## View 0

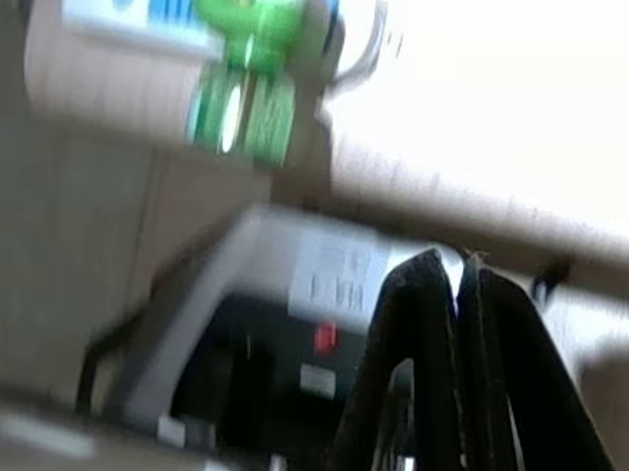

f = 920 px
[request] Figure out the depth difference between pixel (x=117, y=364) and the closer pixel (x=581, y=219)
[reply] 54.2 centimeters
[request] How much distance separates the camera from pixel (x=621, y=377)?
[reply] 116.1 centimeters
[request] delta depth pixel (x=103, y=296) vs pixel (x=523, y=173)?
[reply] 94.5 centimeters
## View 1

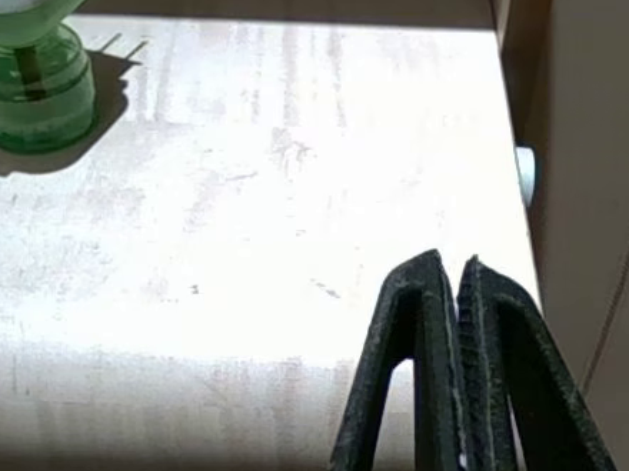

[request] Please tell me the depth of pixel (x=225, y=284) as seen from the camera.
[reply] 30.5 centimeters
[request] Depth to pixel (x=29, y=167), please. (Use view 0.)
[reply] 145.8 centimeters
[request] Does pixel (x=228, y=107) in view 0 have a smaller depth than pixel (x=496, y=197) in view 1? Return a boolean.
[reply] False
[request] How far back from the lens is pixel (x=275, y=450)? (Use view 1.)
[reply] 28.0 centimeters
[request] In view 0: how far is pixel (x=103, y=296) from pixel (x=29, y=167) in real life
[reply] 23.3 centimeters
